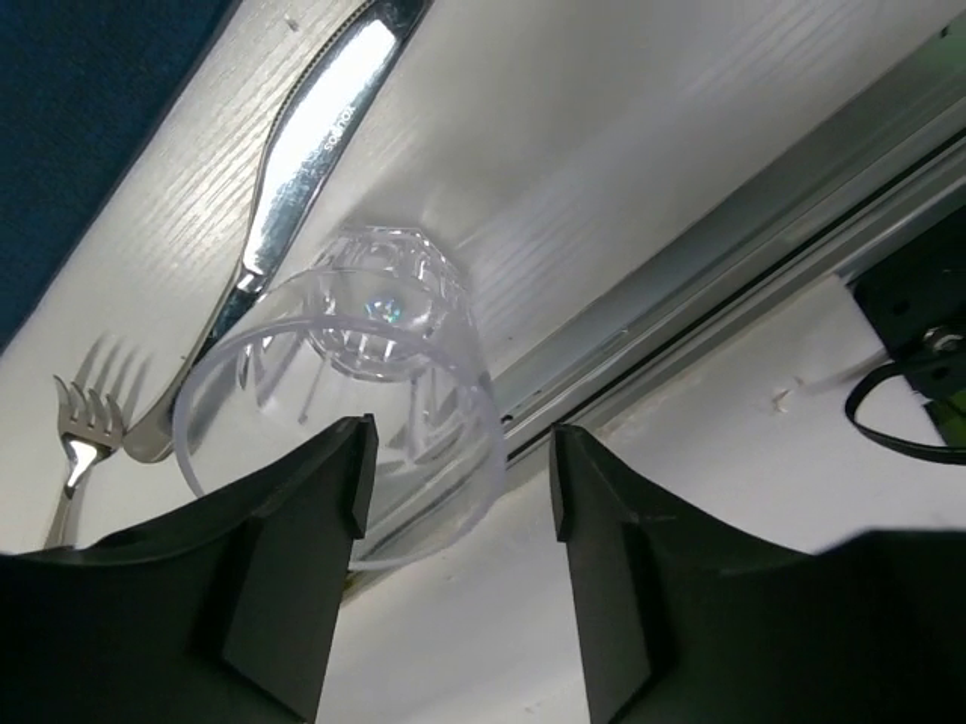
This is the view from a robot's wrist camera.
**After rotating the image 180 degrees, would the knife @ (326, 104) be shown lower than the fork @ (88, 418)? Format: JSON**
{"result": "yes"}

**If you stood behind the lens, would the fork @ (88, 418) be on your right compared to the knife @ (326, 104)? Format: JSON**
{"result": "no"}

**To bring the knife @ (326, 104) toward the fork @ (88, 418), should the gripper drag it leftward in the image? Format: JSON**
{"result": "yes"}

